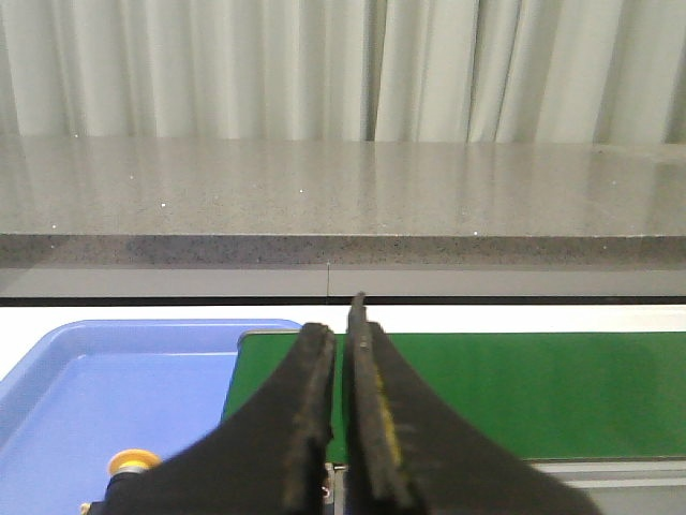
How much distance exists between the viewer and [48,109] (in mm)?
1156

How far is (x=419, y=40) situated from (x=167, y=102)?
559 mm

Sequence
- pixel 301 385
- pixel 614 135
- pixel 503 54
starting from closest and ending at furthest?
pixel 301 385
pixel 503 54
pixel 614 135

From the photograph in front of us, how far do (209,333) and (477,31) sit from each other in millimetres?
880

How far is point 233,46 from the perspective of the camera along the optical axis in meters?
1.108

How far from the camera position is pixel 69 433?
44.4 cm

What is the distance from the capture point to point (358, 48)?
1112 millimetres

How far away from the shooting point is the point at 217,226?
2.136ft

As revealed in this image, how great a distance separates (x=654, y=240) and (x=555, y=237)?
4.73 inches

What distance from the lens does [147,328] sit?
1.812 feet

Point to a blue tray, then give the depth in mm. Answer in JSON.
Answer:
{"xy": [118, 377], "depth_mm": 521}

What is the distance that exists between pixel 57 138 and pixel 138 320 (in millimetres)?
788

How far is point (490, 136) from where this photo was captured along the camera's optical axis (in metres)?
1.195

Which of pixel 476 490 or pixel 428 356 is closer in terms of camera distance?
pixel 476 490

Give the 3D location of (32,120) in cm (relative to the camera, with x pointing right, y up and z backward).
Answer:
(-68.1, 24.7, -116.0)

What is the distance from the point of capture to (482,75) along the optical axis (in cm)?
114.4

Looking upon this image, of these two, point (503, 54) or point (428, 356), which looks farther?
point (503, 54)

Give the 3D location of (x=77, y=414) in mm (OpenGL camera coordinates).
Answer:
(-235, -159, -467)

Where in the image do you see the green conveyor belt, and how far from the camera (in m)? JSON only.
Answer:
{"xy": [513, 392], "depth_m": 0.396}

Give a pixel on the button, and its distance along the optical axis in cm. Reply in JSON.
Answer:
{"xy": [131, 461], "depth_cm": 37.6}
